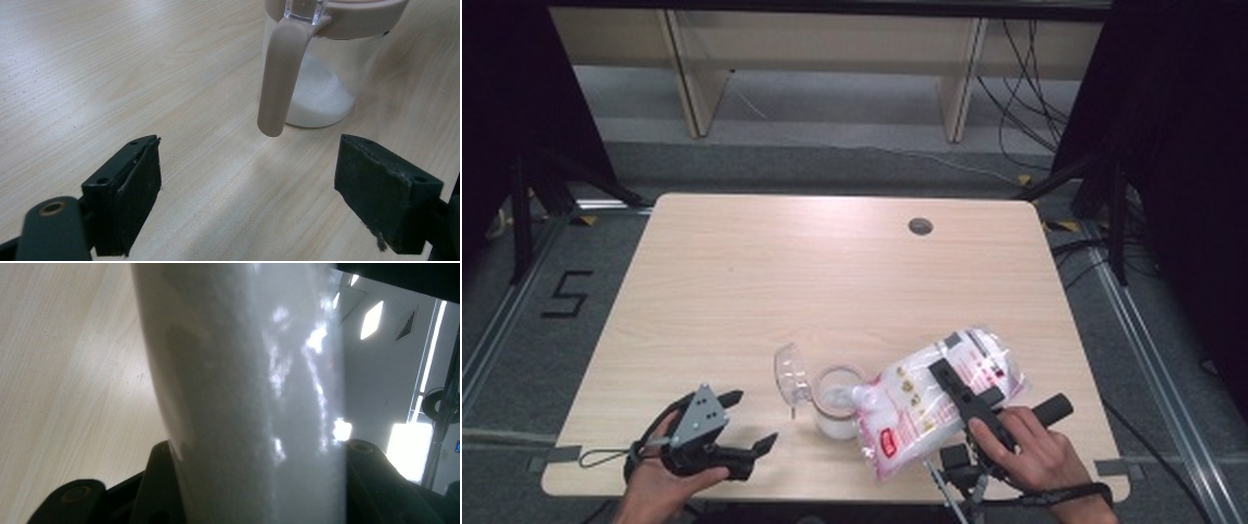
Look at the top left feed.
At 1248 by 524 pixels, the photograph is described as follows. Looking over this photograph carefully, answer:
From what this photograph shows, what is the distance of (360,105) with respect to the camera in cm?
19.9

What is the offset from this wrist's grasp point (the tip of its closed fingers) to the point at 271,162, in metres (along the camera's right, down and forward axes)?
(0.020, 0.015, 0.053)

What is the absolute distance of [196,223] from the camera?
140 millimetres

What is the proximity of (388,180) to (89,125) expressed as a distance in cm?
20.3

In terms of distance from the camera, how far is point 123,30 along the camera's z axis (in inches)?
11.41

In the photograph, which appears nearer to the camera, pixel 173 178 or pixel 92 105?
pixel 173 178

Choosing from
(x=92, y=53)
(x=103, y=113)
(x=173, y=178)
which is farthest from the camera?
(x=92, y=53)

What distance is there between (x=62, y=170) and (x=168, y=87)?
107 mm

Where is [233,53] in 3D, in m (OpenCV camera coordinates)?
(0.004, -0.083, 0.253)

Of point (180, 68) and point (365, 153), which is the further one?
point (180, 68)

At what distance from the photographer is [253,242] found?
133mm

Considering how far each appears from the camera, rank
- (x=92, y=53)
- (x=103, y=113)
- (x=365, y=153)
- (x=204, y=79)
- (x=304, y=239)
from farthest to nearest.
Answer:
(x=92, y=53)
(x=204, y=79)
(x=103, y=113)
(x=304, y=239)
(x=365, y=153)

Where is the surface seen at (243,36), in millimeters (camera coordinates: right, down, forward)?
(16, -111, 276)

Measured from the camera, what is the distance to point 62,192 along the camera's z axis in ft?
0.505

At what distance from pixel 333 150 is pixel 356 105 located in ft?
0.181

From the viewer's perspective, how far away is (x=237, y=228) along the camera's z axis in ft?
0.453

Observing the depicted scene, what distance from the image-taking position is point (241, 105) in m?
0.202

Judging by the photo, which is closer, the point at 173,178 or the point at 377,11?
the point at 377,11

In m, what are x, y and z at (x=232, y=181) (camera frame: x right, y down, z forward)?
(0.002, 0.034, 0.158)

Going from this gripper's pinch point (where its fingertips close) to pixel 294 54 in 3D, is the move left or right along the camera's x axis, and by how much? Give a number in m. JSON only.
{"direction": "right", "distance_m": 0.021}

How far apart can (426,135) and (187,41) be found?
0.243m

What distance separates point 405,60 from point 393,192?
0.234m

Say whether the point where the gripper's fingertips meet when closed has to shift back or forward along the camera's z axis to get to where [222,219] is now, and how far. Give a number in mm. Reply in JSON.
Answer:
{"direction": "forward", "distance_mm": 28}

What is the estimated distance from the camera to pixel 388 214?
0.232ft

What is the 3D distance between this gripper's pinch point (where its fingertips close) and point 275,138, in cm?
7.0

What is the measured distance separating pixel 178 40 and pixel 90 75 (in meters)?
0.101

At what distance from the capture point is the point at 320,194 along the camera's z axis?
15.1cm
